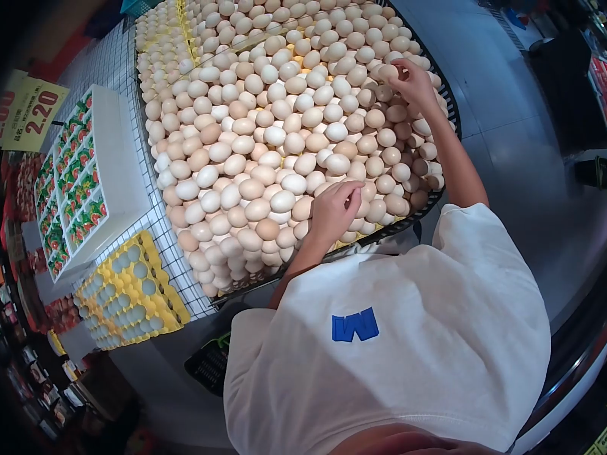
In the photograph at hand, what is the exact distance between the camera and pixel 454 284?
184 mm

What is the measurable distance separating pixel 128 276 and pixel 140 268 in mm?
73

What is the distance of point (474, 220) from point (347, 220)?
21.1 cm

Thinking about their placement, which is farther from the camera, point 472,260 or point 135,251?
point 135,251

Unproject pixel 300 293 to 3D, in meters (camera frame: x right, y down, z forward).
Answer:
(-0.005, 0.094, 0.322)

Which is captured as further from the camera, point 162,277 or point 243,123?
point 162,277

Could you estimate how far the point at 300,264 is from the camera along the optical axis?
1.369ft

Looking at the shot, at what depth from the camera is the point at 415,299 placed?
22.6 cm

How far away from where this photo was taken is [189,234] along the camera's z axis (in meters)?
0.454

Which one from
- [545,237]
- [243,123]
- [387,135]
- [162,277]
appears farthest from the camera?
[545,237]

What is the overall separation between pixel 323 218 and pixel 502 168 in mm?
1766

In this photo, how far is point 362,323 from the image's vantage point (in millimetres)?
246

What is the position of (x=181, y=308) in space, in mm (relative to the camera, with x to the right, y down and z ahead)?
(-357, 228, 576)

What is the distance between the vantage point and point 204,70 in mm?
416

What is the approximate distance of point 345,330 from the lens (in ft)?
0.801

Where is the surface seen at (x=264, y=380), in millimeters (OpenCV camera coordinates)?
(-49, 172, 220)

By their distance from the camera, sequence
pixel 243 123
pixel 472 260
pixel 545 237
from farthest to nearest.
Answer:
pixel 545 237, pixel 243 123, pixel 472 260

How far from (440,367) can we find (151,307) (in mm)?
661

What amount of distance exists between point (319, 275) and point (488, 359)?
265 millimetres

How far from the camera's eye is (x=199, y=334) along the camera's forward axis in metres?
1.612

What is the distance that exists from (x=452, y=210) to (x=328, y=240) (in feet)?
0.696

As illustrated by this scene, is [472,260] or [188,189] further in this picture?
[188,189]

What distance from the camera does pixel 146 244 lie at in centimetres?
55.3
